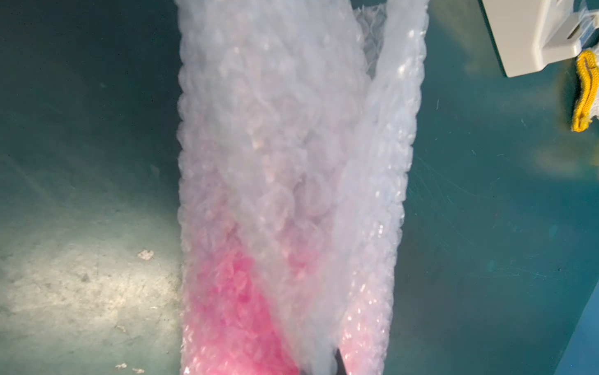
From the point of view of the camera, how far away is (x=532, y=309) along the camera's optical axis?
0.334 meters

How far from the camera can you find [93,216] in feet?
0.425

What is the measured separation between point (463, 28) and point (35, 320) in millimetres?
281

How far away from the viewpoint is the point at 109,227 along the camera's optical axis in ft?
0.435

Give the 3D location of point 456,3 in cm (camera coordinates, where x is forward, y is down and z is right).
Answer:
(17.2, -11.4, 10.4)

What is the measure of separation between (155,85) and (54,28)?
3.5 cm

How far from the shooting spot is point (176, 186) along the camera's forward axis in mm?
138

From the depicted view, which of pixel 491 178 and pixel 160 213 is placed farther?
pixel 491 178

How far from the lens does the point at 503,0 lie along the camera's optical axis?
168mm

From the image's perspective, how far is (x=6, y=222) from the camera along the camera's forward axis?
0.119 meters

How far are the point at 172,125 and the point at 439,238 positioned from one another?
8.30 inches

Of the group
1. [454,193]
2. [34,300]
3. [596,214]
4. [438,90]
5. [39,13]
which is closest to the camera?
[39,13]

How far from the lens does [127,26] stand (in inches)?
4.56

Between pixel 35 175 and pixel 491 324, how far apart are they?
40.0 cm

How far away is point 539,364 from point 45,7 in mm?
621

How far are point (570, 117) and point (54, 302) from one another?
0.422m

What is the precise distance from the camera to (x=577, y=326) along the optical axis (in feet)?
1.357

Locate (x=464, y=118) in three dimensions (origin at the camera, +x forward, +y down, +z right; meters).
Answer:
(0.201, -0.050, 0.127)

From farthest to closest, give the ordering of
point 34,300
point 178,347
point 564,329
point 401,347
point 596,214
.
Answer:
point 564,329, point 596,214, point 401,347, point 178,347, point 34,300

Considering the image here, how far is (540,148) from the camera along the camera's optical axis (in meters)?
0.252

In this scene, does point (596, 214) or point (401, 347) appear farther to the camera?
point (596, 214)

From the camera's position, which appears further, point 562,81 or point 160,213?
point 562,81

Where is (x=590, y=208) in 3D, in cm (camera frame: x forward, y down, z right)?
(32.9, 2.5, 38.1)
